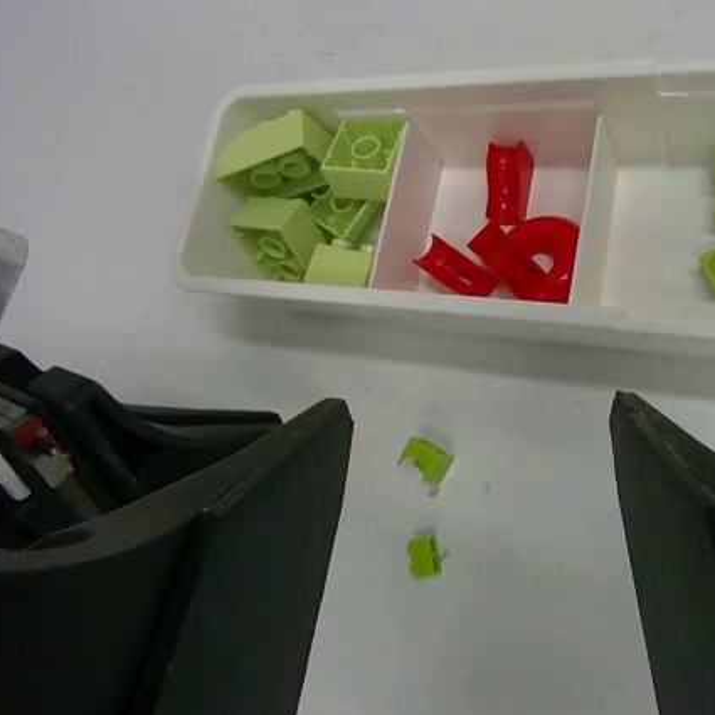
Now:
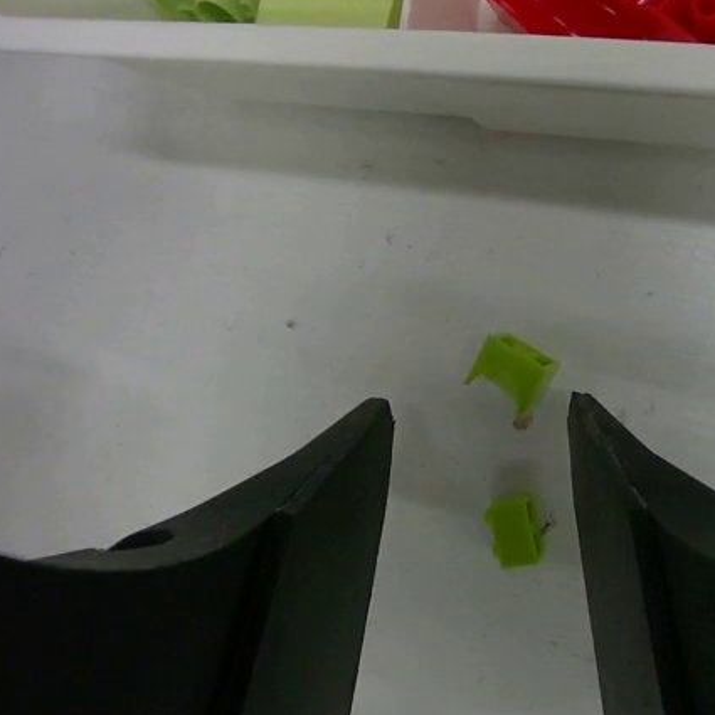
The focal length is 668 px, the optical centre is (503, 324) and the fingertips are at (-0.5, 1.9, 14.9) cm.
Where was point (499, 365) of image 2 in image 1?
[417, 455]
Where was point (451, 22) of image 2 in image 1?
[396, 281]
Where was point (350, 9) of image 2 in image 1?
[349, 272]
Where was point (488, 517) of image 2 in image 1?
[408, 548]
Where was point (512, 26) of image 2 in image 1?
[432, 279]
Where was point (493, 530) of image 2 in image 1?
[410, 556]
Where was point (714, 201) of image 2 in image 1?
[537, 367]
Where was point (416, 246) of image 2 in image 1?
[381, 391]
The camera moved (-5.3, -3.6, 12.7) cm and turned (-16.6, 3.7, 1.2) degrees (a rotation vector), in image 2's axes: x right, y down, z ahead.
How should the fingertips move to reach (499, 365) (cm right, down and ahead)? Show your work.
Match in image 1: (417, 455)
Lens distortion: small
Without the rotation = (417, 455) rotated by (16.6, -3.7, -1.2) degrees = (375, 262)
Disparity in x = 375 - 499 = -124 px
Pixels from centre = 375 - 503 = -128 px
Depth = (focal length * move right - pixels from centre * move ahead) / disparity = (668 * (-5.3) - (-128) * 12.7) / (-124) = (-3540.4 - (-1625.6)) / (-124) = -1914.8 / (-124) = 15.4 cm
Right of the camera = (x - centre x) * depth / focal length = (499 - 503) * 15.4 / 668 = -0.1 cm
Down from the camera = (y - centre y) * depth / focal length = (365 - 324) * 15.4 / 668 = 0.9 cm
Offset = (right, down, depth) - fingertips = (-0.1, 0.9, 15.4) - (-0.5, 1.9, 14.9) = (0.4, -1.0, 0.5) cm
Would the fingertips close on that exact spot? maybe
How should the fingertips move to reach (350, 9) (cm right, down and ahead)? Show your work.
Match in image 1: (349, 272)
Lens distortion: small
Without the rotation = (349, 272) rotated by (16.6, -3.7, -1.2) degrees = (287, 68)
Disparity in x = 287 - 350 = -63 px
Pixels from centre = 287 - 503 = -216 px
Depth = (focal length * move right - pixels from centre * move ahead) / disparity = (668 * (-5.3) - (-216) * 12.7) / (-63) = (-3540.4 - (-2743.2)) / (-63) = -797.2 / (-63) = 12.7 cm
Right of the camera = (x - centre x) * depth / focal length = (350 - 503) * 12.7 / 668 = -2.9 cm
Down from the camera = (y - centre y) * depth / focal length = (9 - 324) * 12.7 / 668 = -6.0 cm
Offset = (right, down, depth) - fingertips = (-2.9, -6.0, 12.7) - (-0.5, 1.9, 14.9) = (-2.4, -7.9, -2.2) cm
Would the fingertips close on that exact spot? no
